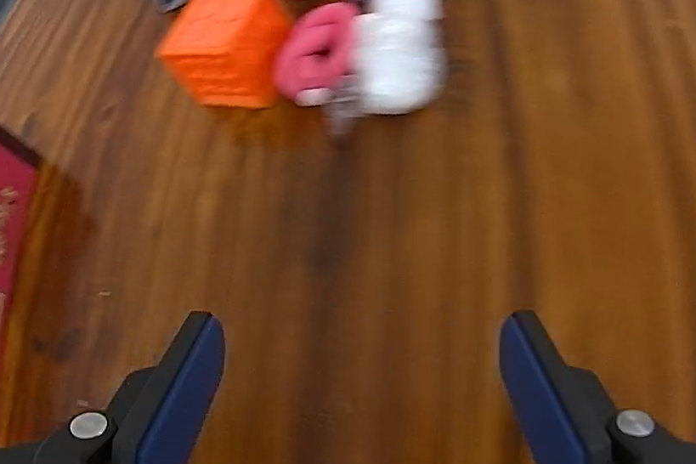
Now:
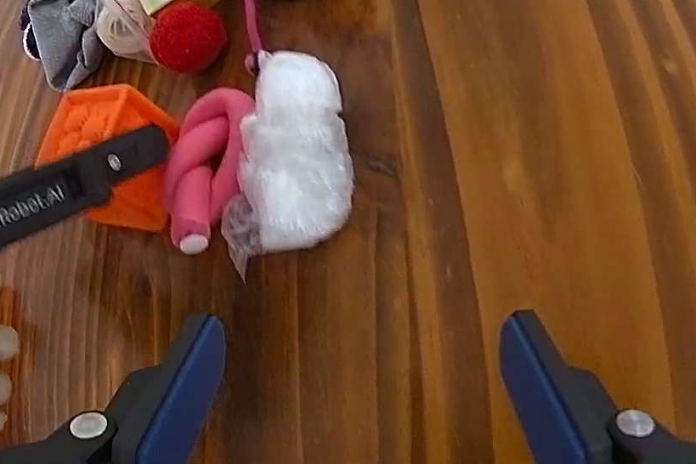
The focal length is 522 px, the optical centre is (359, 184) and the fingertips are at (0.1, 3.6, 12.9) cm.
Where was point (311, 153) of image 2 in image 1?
[412, 45]
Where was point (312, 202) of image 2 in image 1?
[411, 79]
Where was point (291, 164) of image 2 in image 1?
[395, 51]
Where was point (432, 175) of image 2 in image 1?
[494, 77]
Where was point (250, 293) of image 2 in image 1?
[344, 151]
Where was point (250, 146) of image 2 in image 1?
[361, 36]
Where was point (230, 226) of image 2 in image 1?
[333, 97]
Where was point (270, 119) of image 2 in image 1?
[386, 16]
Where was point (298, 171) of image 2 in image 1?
[401, 56]
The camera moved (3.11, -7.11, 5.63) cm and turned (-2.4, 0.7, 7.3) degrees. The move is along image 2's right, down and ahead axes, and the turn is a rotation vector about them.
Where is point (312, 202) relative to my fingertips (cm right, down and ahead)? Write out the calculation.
Match in image 1: (411, 79)
Lens distortion: small
With the camera's turn undone = (411, 79) rotated by (2.4, -0.7, -7.3) degrees = (390, 51)
Disparity in y = 51 - 202 = -151 px
Pixels from centre = 51 - 184 = -133 px
Depth = (focal length · move down - pixels from centre · move ahead) / disparity = (522 · (-7.11) - (-133) · 5.63) / (-151) = (-3711.42 - (-748.79)) / (-151) = -2962.63 / (-151) = 19.6 cm
Right of the camera = (x - centre x) · depth / focal length = (312 - 359) · 19.6 / 522 = -1.8 cm
Down from the camera = (y - centre y) · depth / focal length = (202 - 184) · 19.6 / 522 = 0.7 cm
From the fingertips = (right, down, depth) - fingertips = (-1.8, 0.7, 19.6) - (0.1, 3.6, 12.9) = (-1.9, -2.9, 6.7) cm
Between the fingers? no
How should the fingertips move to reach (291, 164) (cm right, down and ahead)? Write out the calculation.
Match in image 1: (395, 51)
Lens distortion: small
With the camera's turn undone = (395, 51) rotated by (2.4, -0.7, -7.3) degrees = (370, 24)
Disparity in y = 24 - 164 = -140 px
Pixels from centre = 24 - 184 = -160 px
Depth = (focal length · move down - pixels from centre · move ahead) / disparity = (522 · (-7.11) - (-160) · 5.63) / (-140) = (-3711.42 - (-900.8)) / (-140) = -2810.62 / (-140) = 20.1 cm
Right of the camera = (x - centre x) · depth / focal length = (291 - 359) · 20.1 / 522 = -2.6 cm
Down from the camera = (y - centre y) · depth / focal length = (164 - 184) · 20.1 / 522 = -0.8 cm
From the fingertips = (right, down, depth) - fingertips = (-2.6, -0.8, 20.1) - (0.1, 3.6, 12.9) = (-2.7, -4.4, 7.2) cm
Between the fingers? no
